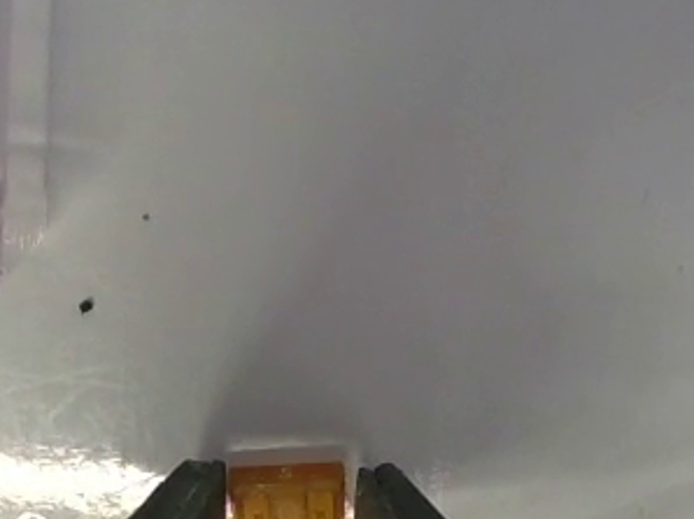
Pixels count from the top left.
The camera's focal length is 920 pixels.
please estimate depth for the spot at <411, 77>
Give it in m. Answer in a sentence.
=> I'd say 0.129 m.
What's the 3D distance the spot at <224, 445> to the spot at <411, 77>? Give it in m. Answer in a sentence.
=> I'd say 0.063 m.
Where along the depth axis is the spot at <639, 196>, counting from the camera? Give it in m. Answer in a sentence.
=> It's 0.136 m away.
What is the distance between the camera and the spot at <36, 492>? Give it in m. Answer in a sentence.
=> The camera is 0.145 m from the spot at <36, 492>.
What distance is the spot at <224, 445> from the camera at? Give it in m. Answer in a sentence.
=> The spot at <224, 445> sits about 0.145 m away.
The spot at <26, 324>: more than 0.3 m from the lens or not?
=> no
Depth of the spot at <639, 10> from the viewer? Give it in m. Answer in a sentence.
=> Its depth is about 0.128 m.
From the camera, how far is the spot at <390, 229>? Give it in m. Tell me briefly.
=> 0.135 m.
